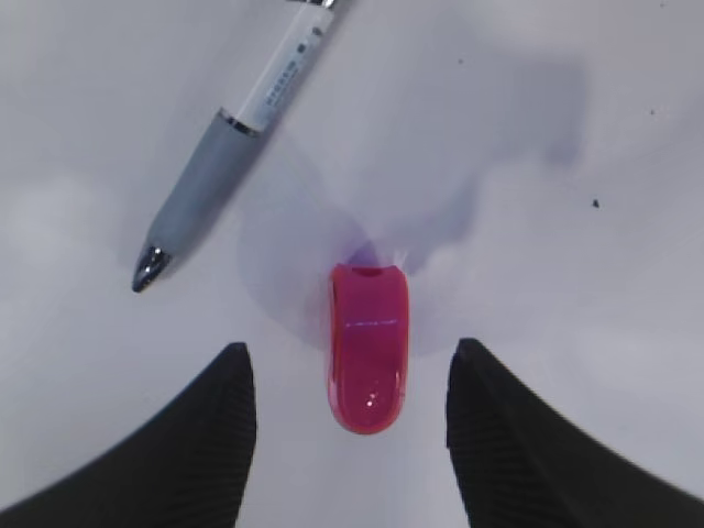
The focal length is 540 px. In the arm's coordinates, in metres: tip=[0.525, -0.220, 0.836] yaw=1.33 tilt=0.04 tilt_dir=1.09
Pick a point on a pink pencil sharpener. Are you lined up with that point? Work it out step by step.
Pink pencil sharpener: pixel (369, 345)
Going straight down, the gripper lands at: (346, 329)
Error right in the picture ~ 0.005 m
Error up in the picture ~ -0.003 m
Picture right, in the arm's axes = (cos(yaw), sin(yaw)) = (cos(1.33), sin(1.33)) = (0.238, 0.971)
Picture up, in the arm's axes = (-sin(yaw), cos(yaw)) = (-0.971, 0.238)
Move = error right * picture right + error up * picture up = 0.005 * (0.238, 0.971) + (-0.003) * (-0.971, 0.238) = (0.004, 0.004) m
Target = tip + move = (0.525, -0.220) + (0.004, 0.004) = (0.529, -0.216) m
Length of the move = sqrt(0.004**2 + 0.004**2) = 0.006 m
Lined up (within 0.02 m)? 0.006 < 0.02, so yes
